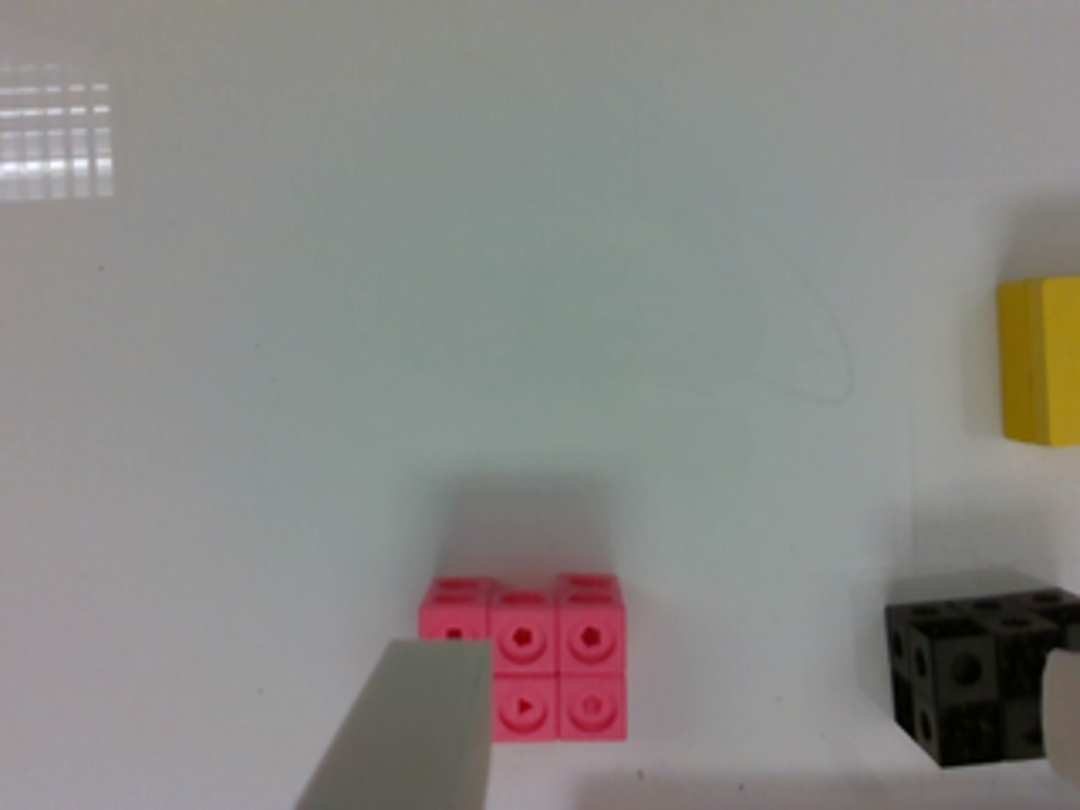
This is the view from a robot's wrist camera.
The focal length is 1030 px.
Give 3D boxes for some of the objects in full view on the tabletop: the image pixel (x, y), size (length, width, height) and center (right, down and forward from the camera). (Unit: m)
1. pink cube block: [592, 622]; [0.022, 0.019, 0.038]; [0.015, 0.064, 0.311] m
2. black cube block: [963, 734]; [0.019, 0.018, 0.037]; [0.121, 0.093, 0.314] m
3. black cube block: [899, 619]; [0.025, 0.014, 0.018]; [0.114, 0.069, 0.322] m
4. black cube block: [993, 605]; [0.018, 0.003, 0.019]; [0.136, 0.061, 0.322] m
5. black cube block: [902, 693]; [0.017, 0.003, 0.016]; [0.112, 0.092, 0.324] m

